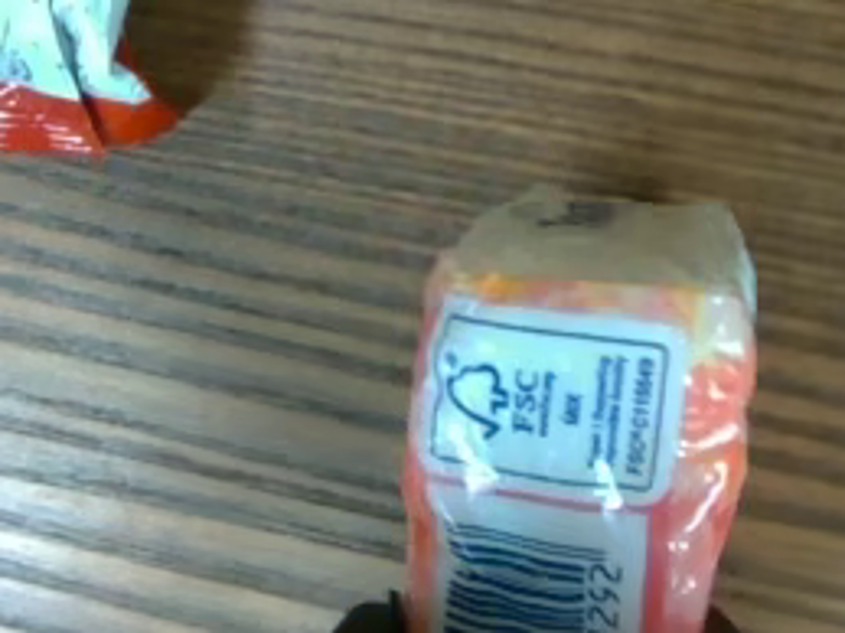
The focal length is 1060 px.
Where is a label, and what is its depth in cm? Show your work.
Position in the image: (553, 399)
Edge pixels: (426, 387), (679, 420)
Size in the image = sqrt((679 - 426)^2 + (420 - 387)^2) = 255 px
Physical size ≈ 1.8 cm
Depth = focal length * physical size / size in the image = 1060 * 1.8 / 255 = 7.5 cm
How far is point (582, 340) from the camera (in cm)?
7.5
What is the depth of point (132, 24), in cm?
13.9
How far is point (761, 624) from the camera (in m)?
0.14
